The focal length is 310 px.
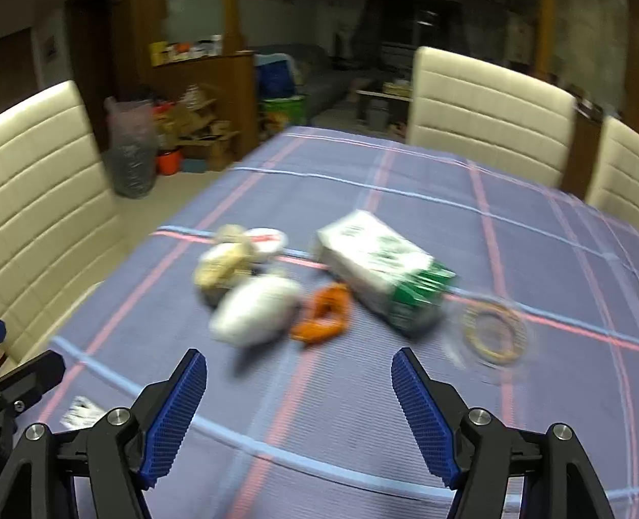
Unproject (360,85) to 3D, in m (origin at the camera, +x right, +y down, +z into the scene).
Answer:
(0.637, -2.541, 4.057)

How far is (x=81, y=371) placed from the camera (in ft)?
0.574

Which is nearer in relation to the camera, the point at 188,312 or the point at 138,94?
the point at 188,312

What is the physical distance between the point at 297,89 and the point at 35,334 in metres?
2.885

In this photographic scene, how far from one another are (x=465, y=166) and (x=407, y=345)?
394 millimetres

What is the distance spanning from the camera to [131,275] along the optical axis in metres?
0.257

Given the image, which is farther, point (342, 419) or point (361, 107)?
point (361, 107)

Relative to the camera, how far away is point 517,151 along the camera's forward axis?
0.584 m

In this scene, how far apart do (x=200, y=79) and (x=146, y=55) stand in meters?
0.600

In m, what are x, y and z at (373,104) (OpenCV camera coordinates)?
(0.569, -1.594, 2.927)

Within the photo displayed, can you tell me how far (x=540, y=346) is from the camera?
0.690ft

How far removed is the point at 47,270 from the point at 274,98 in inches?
94.89

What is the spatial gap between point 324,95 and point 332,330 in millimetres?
3781

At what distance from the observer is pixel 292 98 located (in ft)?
7.948

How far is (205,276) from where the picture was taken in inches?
8.86

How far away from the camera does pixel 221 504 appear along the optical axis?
0.124 meters

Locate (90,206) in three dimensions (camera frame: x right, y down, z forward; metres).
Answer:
(-0.450, -0.113, 0.495)

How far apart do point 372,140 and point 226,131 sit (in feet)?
6.245

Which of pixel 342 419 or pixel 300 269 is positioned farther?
pixel 300 269

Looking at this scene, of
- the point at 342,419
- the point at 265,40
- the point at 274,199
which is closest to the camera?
the point at 342,419

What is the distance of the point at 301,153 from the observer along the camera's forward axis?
18.82 inches

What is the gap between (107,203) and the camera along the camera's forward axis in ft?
1.744

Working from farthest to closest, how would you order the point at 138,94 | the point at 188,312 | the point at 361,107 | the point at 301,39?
the point at 301,39 > the point at 361,107 > the point at 138,94 > the point at 188,312
